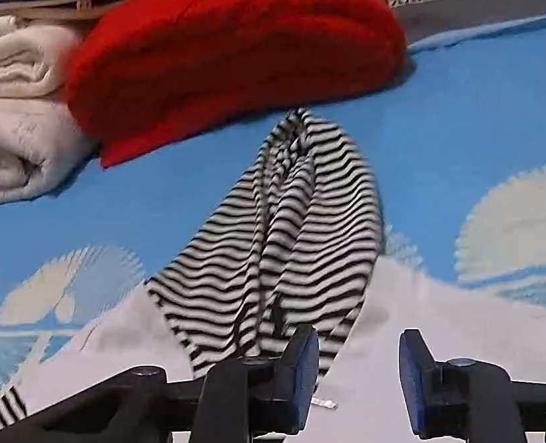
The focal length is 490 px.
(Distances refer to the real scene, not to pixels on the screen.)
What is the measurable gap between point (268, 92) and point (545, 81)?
0.422 meters

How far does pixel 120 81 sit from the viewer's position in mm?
773

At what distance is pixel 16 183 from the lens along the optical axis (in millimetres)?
896

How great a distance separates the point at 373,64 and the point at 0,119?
27.06 inches

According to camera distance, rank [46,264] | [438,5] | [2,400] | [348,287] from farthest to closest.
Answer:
[438,5]
[46,264]
[2,400]
[348,287]

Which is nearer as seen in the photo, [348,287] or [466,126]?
[348,287]

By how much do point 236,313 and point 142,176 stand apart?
403 millimetres

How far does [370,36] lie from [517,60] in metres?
0.236

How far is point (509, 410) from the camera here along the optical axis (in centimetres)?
7.2

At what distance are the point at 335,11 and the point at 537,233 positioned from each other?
1.484 feet

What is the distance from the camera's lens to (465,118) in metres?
0.591

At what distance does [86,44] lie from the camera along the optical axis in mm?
793

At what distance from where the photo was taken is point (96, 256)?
0.638 metres

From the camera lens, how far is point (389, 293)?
0.398 metres

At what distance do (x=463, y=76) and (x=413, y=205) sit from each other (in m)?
0.317

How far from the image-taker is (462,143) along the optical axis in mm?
551

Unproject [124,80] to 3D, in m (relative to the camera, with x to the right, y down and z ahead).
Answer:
(-0.248, -0.228, 0.769)

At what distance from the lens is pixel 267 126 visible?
76.5 centimetres

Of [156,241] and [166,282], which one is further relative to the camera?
[156,241]

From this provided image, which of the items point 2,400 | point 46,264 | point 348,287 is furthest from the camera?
point 46,264

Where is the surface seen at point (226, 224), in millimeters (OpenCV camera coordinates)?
(-54, 3, 578)

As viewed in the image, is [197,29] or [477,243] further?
[197,29]

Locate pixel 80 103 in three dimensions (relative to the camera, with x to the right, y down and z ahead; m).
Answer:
(-0.341, -0.201, 0.806)
